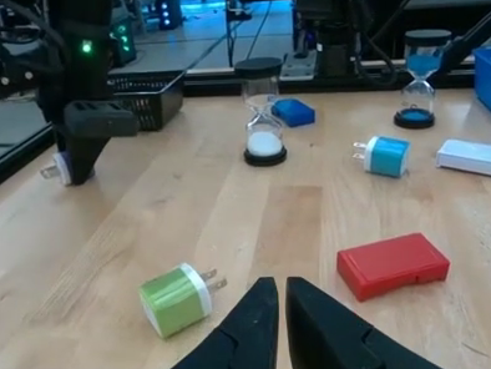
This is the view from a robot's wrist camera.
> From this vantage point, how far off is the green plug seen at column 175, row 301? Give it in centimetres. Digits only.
22.8
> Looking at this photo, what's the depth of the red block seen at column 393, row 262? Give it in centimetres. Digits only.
25.4
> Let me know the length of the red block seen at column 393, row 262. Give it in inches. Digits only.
2.5
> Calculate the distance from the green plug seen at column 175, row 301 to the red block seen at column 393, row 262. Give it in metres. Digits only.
0.137
